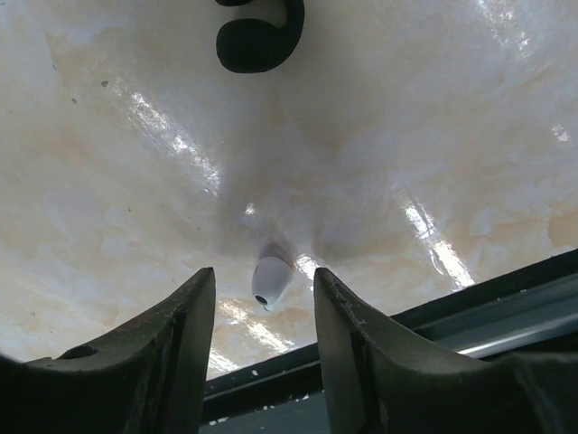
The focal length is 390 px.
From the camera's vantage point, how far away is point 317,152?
4.89 inches

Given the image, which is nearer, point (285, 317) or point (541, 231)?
point (541, 231)

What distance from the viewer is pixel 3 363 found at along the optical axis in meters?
0.032

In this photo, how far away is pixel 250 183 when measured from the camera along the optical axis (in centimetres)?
13.4

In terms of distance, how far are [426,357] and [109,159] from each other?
114 millimetres

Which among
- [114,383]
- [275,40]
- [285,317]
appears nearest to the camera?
[114,383]

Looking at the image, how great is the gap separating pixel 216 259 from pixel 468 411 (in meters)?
0.128

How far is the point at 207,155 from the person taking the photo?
0.128 metres

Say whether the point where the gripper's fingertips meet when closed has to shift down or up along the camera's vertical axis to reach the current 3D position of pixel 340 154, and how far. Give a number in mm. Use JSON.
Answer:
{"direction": "up", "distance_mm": 41}

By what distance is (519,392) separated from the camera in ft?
0.107

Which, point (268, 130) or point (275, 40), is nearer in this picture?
point (275, 40)

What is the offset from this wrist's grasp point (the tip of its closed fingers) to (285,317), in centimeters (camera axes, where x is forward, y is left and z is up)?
(3.1, -0.8, -2.5)

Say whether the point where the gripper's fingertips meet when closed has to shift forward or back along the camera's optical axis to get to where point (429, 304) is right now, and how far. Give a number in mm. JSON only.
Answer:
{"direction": "forward", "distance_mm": 22}

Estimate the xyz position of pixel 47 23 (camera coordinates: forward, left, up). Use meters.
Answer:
(0.104, 0.066, 0.053)

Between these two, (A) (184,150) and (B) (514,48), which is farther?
(A) (184,150)

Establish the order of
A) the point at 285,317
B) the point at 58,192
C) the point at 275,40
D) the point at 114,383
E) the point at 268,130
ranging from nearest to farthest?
the point at 114,383
the point at 275,40
the point at 268,130
the point at 58,192
the point at 285,317

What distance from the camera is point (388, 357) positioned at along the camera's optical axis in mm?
69

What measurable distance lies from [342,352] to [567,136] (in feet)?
0.304

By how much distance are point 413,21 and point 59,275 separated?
17.1cm

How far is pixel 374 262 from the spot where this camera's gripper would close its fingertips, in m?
0.043

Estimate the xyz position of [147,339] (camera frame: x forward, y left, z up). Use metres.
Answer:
(0.078, 0.029, -0.025)

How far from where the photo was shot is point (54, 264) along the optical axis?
0.548 ft

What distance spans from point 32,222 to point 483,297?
18.9cm

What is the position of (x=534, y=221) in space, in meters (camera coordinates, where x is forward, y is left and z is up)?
(0.136, -0.084, -0.001)

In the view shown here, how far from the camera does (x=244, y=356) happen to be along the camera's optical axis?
0.668ft

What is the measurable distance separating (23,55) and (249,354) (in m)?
0.160

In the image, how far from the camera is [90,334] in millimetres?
201
